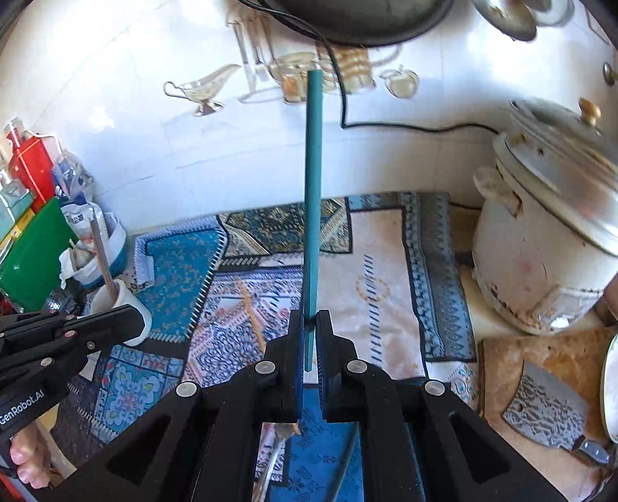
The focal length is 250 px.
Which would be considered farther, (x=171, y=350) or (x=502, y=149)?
(x=171, y=350)

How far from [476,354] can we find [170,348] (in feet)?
1.492

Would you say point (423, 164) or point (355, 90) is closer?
point (355, 90)

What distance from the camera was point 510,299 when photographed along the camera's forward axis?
0.780 feet

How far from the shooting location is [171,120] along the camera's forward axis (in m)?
0.325

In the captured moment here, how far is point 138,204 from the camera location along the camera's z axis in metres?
0.461

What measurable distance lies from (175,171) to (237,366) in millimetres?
354

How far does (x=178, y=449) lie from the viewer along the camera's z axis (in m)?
0.041

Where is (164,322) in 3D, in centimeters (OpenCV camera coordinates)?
(-25.2, 12.4, 37.2)

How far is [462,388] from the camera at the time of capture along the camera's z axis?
0.754ft

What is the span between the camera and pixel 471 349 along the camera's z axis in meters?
0.265

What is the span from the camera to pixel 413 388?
0.230 feet

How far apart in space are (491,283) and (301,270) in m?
0.293

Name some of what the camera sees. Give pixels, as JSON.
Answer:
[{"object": "cleaver", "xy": [546, 410]}, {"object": "teal chopstick", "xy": [313, 183]}, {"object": "wooden board", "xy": [510, 353]}]

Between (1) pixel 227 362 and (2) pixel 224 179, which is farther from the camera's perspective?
(2) pixel 224 179

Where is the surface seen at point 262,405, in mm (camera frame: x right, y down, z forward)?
(-14, 48, 66)

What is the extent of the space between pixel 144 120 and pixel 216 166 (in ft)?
0.546

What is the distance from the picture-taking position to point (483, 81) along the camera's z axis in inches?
8.90
